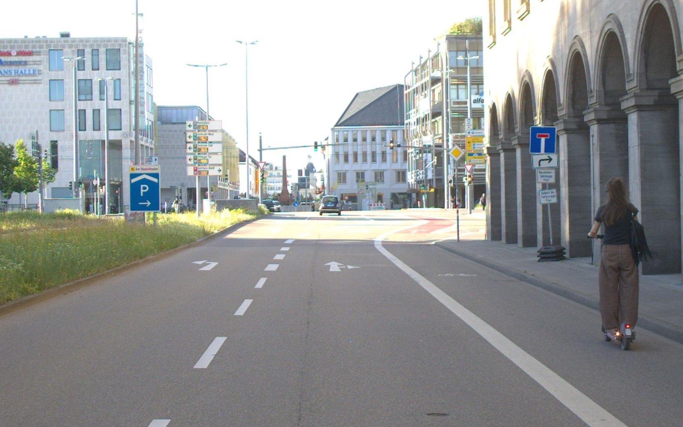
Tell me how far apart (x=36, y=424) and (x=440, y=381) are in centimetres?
387

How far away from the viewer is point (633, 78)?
2835 cm

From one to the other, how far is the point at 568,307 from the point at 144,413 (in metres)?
11.4

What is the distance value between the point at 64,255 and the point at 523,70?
21.0 m

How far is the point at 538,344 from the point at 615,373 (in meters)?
2.61

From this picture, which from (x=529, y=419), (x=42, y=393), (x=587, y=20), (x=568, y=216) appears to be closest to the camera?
(x=529, y=419)

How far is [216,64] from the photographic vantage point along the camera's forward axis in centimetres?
7829

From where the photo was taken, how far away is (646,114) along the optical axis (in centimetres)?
2526

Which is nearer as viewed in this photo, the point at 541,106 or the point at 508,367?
the point at 508,367

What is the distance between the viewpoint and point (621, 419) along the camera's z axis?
10.1 metres

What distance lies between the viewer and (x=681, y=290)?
21265 millimetres

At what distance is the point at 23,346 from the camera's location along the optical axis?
14405 mm

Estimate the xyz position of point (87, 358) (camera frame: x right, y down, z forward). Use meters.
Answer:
(-2.41, 1.37, 13.48)

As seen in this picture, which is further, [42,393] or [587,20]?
[587,20]

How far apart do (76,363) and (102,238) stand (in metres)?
16.0

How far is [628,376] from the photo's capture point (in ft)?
41.2

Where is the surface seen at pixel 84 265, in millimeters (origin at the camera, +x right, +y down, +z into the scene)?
(-4364, 876, 24101)

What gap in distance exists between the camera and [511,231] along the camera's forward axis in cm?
4667

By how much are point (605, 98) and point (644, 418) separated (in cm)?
1933

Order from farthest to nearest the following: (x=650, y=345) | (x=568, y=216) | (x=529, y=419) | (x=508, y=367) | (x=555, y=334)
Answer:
(x=568, y=216) > (x=555, y=334) > (x=650, y=345) > (x=508, y=367) > (x=529, y=419)

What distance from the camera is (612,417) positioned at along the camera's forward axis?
10.2m

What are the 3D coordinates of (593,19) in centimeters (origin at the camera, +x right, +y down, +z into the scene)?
(532, -406, 3010)

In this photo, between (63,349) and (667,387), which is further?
(63,349)
